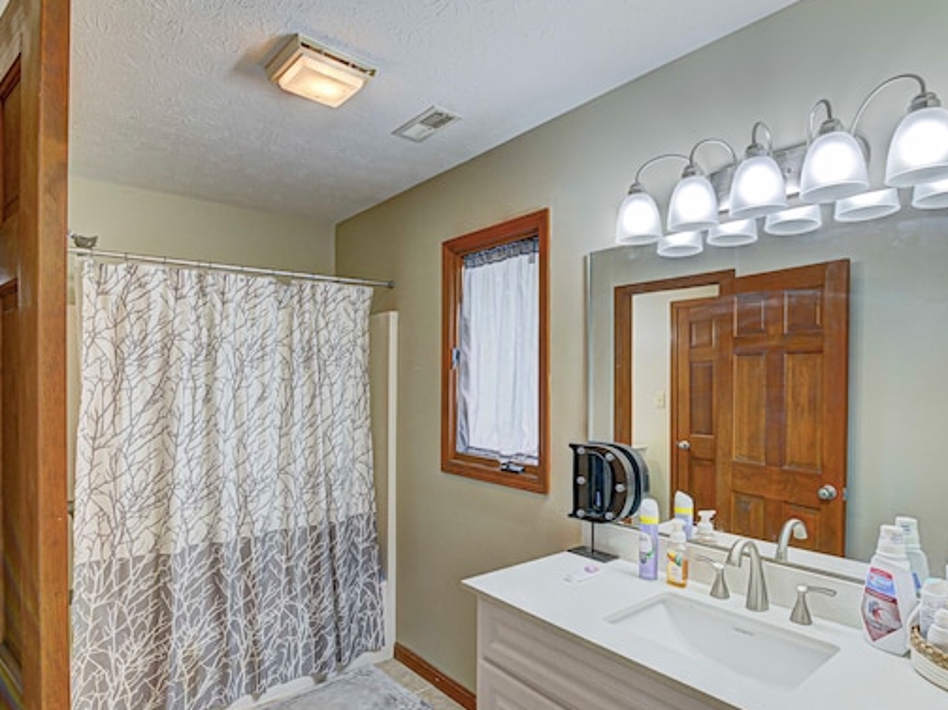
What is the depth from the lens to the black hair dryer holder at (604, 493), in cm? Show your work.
Opposite edges: (607, 442), (607, 561)
Actual size across the view ≈ 38.4 cm
Size in pixels = 561 − 442 = 119 px
Focal length ≈ 580 px
Depth = focal length × actual size / size in pixels = 580 × 38.4 / 119 = 187.2 cm
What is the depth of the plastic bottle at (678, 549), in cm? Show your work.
Opposite edges: (678, 519), (676, 587)
Actual size across the view ≈ 19.5 cm
Size in pixels = √((678 − 676)² + (587 − 519)²) = 68 px
Depth = focal length × actual size / size in pixels = 580 × 19.5 / 68 = 166.3 cm
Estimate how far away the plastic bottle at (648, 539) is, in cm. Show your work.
Opposite edges: (649, 497), (648, 580)
Actual size across the view ≈ 24.7 cm
Size in pixels = √((649 − 648)² + (580 − 497)²) = 83 px
Depth = focal length × actual size / size in pixels = 580 × 24.7 / 83 = 172.6 cm
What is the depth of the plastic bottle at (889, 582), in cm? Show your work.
Opposite edges: (900, 529), (877, 649)
Actual size across the view ≈ 26.6 cm
Size in pixels = √((900 − 877)² + (649 − 529)²) = 122 px
Depth = focal length × actual size / size in pixels = 580 × 26.6 / 122 = 126.5 cm
